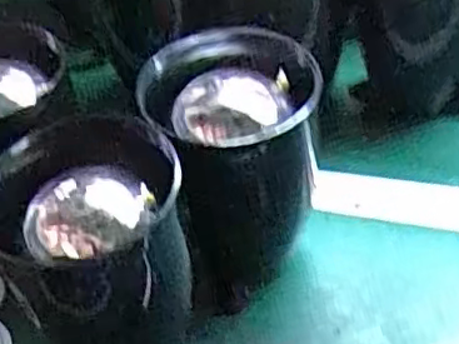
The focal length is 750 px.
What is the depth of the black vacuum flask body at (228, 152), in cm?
59.3
